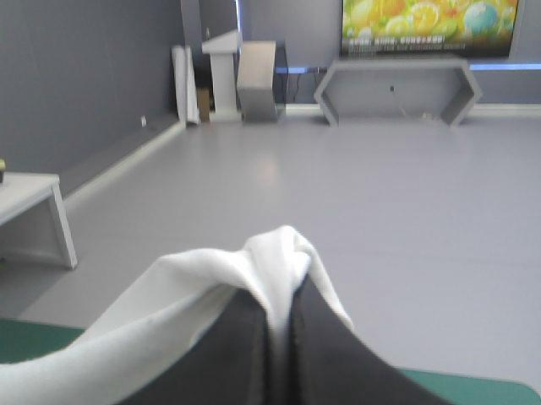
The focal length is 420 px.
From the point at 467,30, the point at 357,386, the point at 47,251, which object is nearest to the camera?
the point at 357,386

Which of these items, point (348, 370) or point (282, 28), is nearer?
point (348, 370)

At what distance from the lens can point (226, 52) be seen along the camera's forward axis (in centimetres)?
382.3

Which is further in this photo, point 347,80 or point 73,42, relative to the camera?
point 347,80

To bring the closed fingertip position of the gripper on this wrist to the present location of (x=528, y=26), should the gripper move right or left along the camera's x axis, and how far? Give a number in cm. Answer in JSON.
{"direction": "right", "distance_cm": 201.2}

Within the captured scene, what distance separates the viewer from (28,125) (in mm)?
2440

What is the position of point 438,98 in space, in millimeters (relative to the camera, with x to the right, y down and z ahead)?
(1443, -728, 3602)

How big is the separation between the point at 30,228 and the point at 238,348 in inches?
90.24

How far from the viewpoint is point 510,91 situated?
350.6 cm

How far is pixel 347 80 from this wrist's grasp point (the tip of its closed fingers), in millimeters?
3748

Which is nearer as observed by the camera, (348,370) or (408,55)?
(348,370)

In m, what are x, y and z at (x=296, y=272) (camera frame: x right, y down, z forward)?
(0.007, 0.023, 0.108)

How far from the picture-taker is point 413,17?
3.444m

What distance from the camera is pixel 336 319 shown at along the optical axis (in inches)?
3.42

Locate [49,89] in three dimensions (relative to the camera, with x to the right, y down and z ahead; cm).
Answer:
(-133.4, -57.1, 255.2)

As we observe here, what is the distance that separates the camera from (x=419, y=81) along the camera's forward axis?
11.713ft

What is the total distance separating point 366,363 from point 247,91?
3.684 metres

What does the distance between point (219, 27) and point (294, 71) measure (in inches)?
31.34

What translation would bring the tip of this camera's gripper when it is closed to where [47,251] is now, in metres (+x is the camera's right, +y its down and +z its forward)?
(-1.116, 0.314, 1.993)

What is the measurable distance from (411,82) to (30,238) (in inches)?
119.99

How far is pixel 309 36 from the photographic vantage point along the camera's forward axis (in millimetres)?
3682

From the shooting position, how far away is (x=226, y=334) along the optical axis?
3.20 inches

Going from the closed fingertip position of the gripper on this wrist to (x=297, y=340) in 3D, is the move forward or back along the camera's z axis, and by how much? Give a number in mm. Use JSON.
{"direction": "back", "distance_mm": 43}

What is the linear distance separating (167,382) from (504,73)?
4.011 meters

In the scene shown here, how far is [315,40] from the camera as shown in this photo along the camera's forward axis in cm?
368.1

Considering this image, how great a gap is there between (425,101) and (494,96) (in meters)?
0.554

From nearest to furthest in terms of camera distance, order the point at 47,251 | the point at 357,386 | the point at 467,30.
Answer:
the point at 357,386 < the point at 47,251 < the point at 467,30
